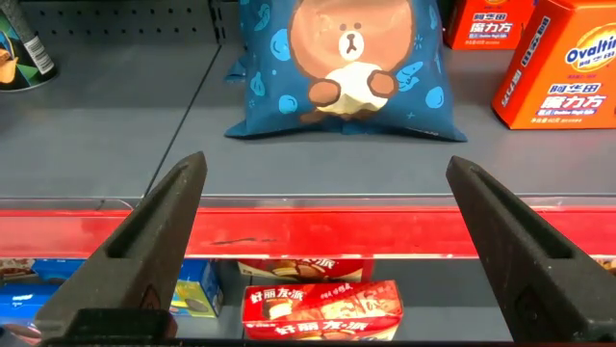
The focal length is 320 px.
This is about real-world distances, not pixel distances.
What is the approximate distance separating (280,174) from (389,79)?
10.8 centimetres

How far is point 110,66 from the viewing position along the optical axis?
15.25 inches

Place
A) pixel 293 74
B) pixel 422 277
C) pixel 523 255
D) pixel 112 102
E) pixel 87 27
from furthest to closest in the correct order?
pixel 422 277 → pixel 87 27 → pixel 112 102 → pixel 293 74 → pixel 523 255

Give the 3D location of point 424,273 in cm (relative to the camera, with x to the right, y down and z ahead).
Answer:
(24.0, 20.1, 63.3)

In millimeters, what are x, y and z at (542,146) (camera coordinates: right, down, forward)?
(203, -23, 269)

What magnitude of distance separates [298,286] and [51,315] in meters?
0.473

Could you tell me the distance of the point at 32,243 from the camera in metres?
0.236

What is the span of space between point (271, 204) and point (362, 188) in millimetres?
69

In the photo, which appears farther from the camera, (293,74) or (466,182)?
(293,74)

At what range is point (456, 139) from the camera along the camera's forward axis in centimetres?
27.1

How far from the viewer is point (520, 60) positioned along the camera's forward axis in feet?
0.877

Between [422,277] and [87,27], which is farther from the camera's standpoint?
[422,277]

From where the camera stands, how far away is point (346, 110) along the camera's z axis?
242 mm

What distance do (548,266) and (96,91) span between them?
0.412 metres

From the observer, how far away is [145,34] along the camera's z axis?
1.431 feet

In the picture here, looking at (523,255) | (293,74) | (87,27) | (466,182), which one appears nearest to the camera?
(523,255)

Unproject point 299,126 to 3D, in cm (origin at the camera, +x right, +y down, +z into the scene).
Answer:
(-0.5, -3.9, 26.5)

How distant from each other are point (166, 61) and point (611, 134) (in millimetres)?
475

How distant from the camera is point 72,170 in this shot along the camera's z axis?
10.07 inches

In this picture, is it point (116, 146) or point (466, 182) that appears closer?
point (466, 182)

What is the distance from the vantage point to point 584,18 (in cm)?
22.1

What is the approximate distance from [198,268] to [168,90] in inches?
11.25

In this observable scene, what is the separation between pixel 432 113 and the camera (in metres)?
0.247
